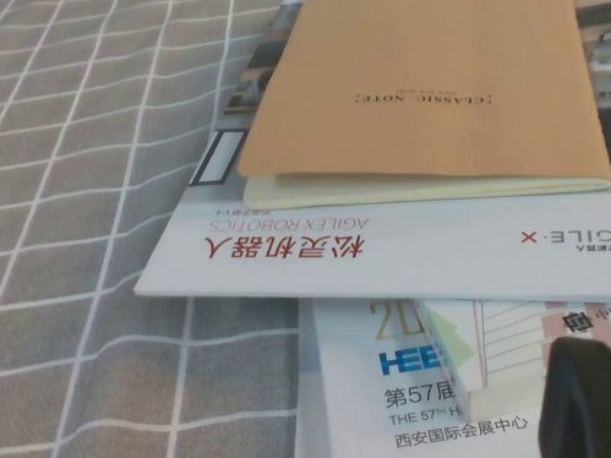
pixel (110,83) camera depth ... 47.0 cm
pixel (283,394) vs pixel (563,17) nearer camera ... Pixel (283,394)
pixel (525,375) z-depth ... 21.7 cm
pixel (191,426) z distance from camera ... 26.5 cm
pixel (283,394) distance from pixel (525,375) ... 9.0 cm
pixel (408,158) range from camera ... 27.4 cm
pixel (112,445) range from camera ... 26.4 cm
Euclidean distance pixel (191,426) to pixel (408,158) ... 12.5 cm
